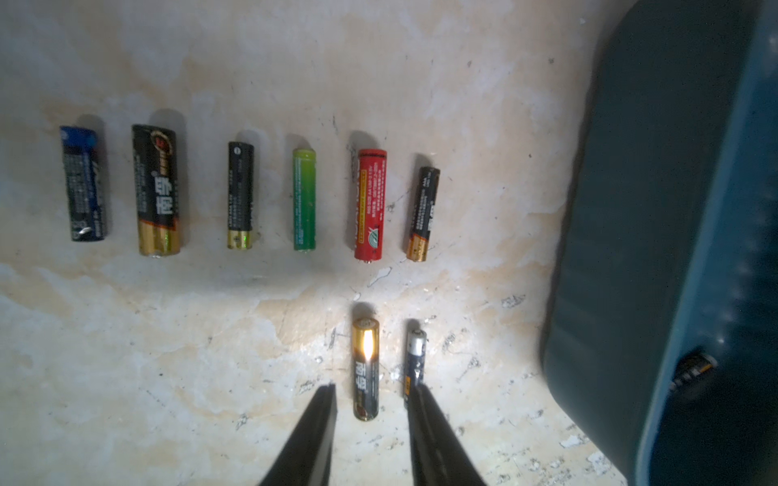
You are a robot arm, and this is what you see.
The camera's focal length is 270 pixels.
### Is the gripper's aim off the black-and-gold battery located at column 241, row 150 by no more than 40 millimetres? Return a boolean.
false

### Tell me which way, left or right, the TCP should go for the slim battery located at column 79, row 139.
left

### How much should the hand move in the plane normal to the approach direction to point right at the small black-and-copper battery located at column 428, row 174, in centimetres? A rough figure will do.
right 2 centimetres; up 6 centimetres

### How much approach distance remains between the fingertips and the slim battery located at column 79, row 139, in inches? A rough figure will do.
2 inches

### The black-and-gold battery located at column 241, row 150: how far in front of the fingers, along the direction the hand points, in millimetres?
55 millimetres

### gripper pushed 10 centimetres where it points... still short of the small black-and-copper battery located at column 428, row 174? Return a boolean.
false

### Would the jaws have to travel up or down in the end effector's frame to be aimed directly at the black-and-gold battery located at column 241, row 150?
up

